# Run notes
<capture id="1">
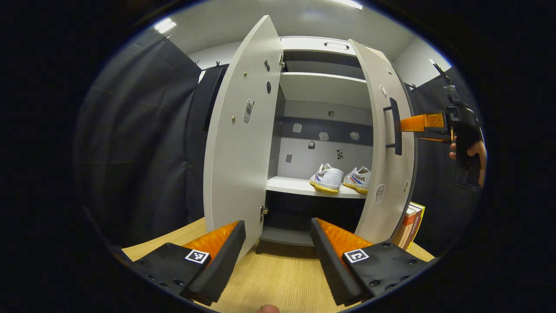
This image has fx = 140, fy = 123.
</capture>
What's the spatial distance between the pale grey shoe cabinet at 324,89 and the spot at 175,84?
1029mm
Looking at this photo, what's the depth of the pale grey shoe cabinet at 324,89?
510mm
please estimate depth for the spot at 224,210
190mm
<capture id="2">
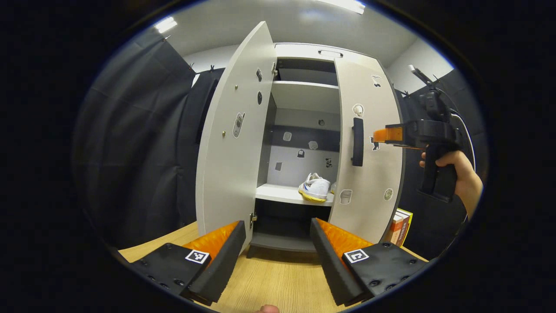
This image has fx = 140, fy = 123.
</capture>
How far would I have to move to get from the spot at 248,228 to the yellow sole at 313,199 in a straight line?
223mm
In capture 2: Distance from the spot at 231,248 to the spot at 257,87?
366mm
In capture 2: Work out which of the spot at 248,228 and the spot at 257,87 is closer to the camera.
The spot at 257,87
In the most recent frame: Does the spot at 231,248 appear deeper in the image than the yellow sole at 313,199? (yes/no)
No
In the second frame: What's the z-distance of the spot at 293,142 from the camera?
689mm
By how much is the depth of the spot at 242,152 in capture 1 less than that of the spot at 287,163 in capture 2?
456mm
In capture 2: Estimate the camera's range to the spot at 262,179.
595mm
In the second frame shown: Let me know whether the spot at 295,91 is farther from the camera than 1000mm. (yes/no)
No
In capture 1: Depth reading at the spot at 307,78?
450mm
